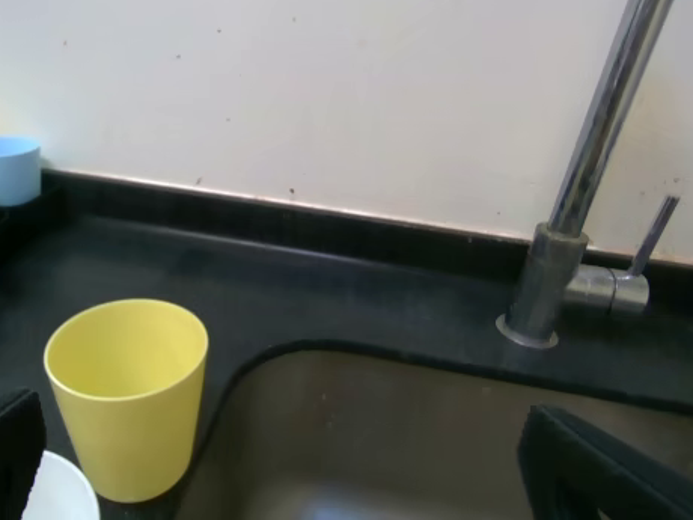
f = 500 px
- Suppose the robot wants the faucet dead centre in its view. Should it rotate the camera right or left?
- Right
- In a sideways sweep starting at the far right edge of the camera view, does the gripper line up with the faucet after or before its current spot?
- Before
